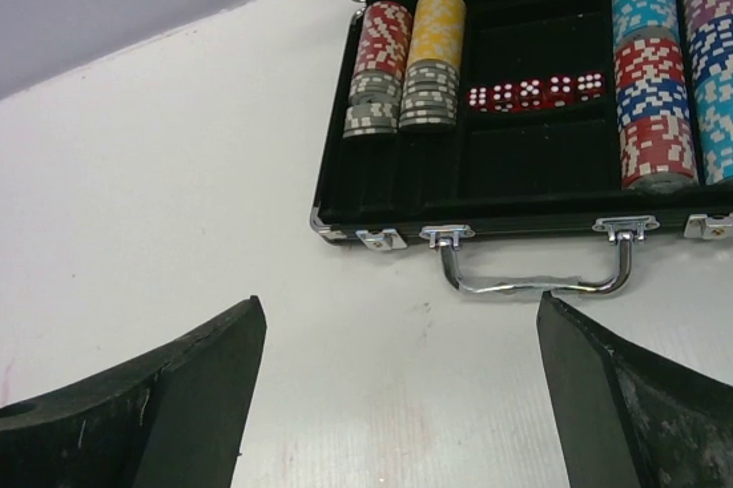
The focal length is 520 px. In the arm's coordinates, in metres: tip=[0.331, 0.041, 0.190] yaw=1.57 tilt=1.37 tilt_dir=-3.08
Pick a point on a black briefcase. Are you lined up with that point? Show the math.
Black briefcase: pixel (524, 212)
Spot straight below the gripper: (509, 414)
Offset right in the image ≈ 0.026 m
Offset up in the image ≈ 0.108 m
Image right, in the arm's axes = (cos(yaw), sin(yaw)) = (cos(1.57), sin(1.57)) = (0.001, 1.000)
Image up, in the arm's axes = (-sin(yaw), cos(yaw)) = (-1.000, 0.001)
Move = offset right * image right + offset up * image up = 0.026 * (0.001, 1.000) + 0.108 * (-1.000, 0.001) = (-0.108, 0.026) m
New position = tip + move = (0.331, 0.041) + (-0.108, 0.026) = (0.223, 0.067) m
Distance to move = sqrt((-0.108)^2 + 0.026^2) = 0.111 m
Lined up (within 0.02 m)? 0.111 >= 0.02, so no
